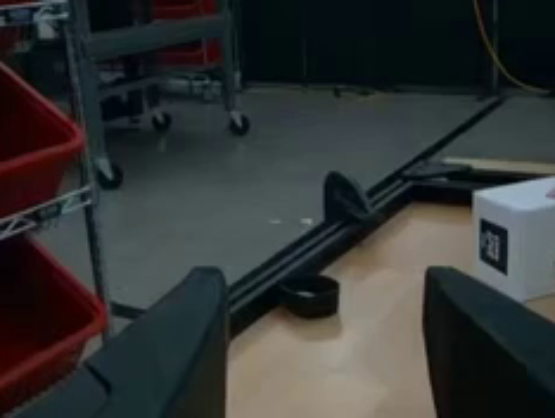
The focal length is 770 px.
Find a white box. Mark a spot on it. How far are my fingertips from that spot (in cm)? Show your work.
Where the fingertips would meet: pixel (337, 303), depth ≈ 11.0 cm
White box: pixel (549, 236), depth ≈ 55.7 cm
Forward = object depth − fingertip depth = 55.7 − 11.0 = 44.7 cm
Right of the fingertips ≈ 19.5 cm
Down from the fingertips ≈ 3.0 cm
Total distance = √(forward² + right² + down²) = √(44.7² + 19.5² + 3.0²) = 48.9 cm
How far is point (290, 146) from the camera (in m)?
3.90
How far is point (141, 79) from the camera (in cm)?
451.4
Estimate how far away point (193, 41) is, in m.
4.38
